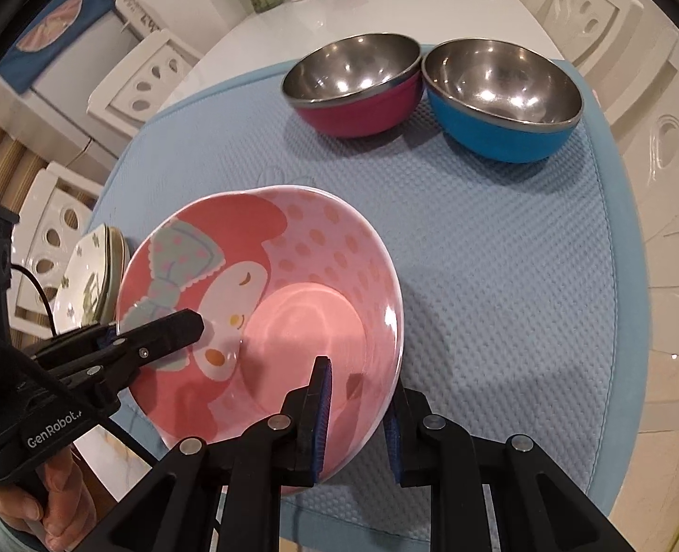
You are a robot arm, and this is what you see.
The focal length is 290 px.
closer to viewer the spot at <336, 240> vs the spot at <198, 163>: spot at <336, 240>
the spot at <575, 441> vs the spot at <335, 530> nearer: spot at <575, 441>
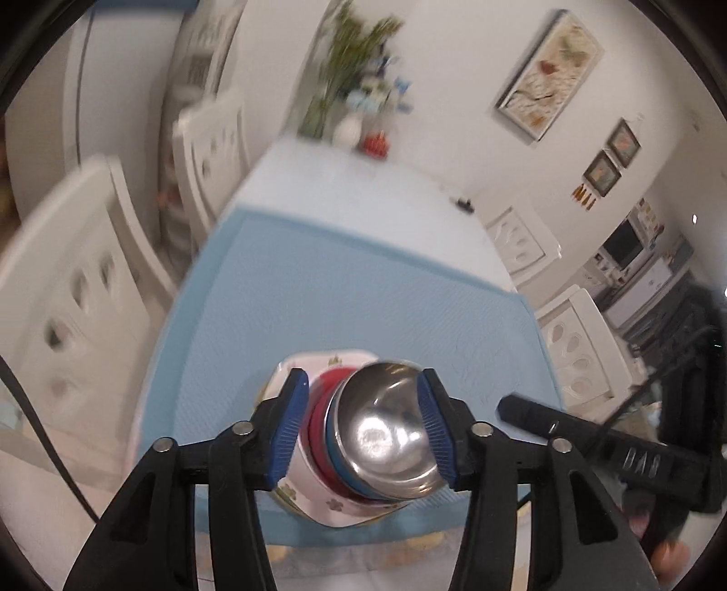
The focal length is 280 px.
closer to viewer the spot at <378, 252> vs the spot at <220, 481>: spot at <220, 481>
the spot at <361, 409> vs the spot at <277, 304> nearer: spot at <361, 409>
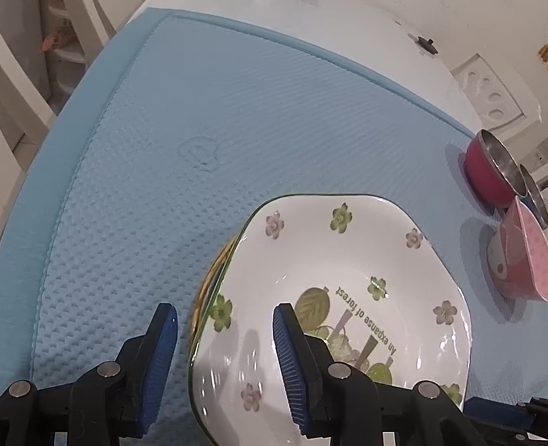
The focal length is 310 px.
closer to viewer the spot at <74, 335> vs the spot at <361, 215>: spot at <74, 335>
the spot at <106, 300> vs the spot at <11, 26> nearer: spot at <106, 300>
